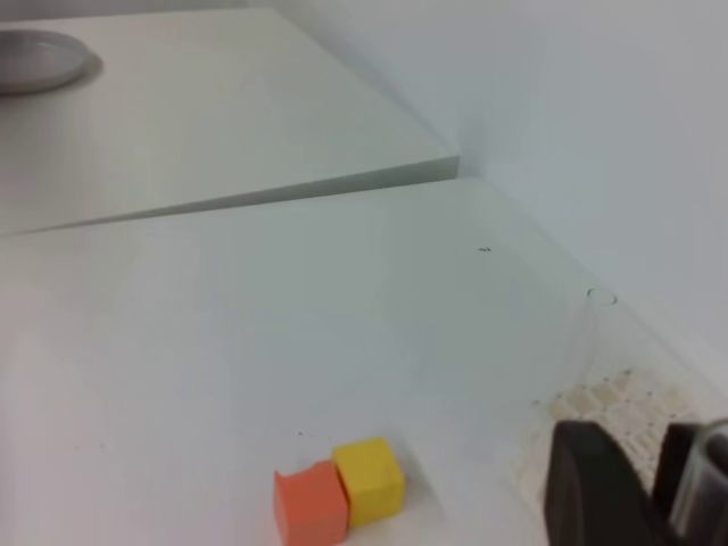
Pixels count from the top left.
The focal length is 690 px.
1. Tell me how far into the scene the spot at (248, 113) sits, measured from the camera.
87.9 cm.
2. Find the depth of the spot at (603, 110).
61.5 cm.
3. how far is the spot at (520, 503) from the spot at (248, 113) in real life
60.9 cm.
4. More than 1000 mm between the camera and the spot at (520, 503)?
No.
